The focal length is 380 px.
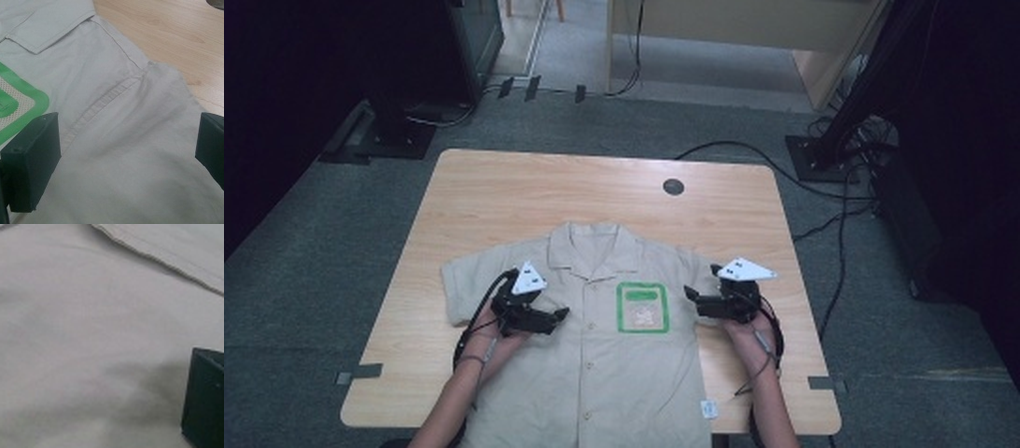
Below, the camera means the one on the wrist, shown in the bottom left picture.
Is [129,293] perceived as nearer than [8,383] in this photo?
No

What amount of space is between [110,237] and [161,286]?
0.080 ft

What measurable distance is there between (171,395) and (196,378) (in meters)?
0.017

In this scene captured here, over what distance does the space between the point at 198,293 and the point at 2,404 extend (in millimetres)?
67

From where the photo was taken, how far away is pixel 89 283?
12.2 centimetres

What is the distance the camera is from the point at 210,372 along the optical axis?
3.41 inches

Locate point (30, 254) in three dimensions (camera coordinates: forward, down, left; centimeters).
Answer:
(12.3, -2.7, 2.6)

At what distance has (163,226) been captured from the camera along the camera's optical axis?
0.140 meters

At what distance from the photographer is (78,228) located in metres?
0.133

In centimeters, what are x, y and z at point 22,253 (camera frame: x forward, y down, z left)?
(12.3, -2.7, 2.9)

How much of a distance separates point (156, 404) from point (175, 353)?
0.016 m

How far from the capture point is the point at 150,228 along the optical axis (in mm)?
138

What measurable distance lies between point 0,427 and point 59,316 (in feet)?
0.124

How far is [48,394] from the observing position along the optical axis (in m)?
0.101

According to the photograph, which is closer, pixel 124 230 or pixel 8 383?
pixel 8 383

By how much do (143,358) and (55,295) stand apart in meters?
0.032

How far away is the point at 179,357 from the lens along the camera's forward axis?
111 mm

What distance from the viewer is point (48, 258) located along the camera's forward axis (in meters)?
0.124

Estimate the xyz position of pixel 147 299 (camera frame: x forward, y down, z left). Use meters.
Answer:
(0.121, -0.011, -0.010)

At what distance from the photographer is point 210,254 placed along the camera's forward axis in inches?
5.36
